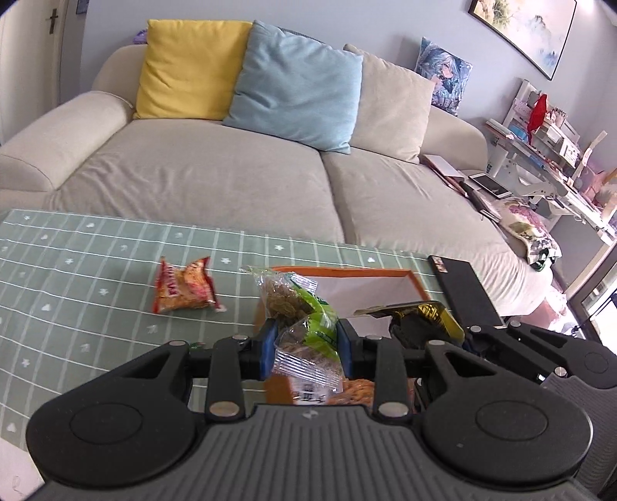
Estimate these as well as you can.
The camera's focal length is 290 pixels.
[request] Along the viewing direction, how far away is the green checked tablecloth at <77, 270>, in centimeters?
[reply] 36.2 centimeters
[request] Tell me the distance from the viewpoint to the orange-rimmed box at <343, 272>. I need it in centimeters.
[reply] 37.0 centimeters
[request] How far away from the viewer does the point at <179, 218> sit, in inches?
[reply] 21.2 inches
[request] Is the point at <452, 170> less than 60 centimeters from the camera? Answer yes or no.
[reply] no
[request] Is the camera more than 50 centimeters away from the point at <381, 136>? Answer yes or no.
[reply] yes
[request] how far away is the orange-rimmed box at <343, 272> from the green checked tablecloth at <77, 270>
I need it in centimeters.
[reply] 42.8 centimeters
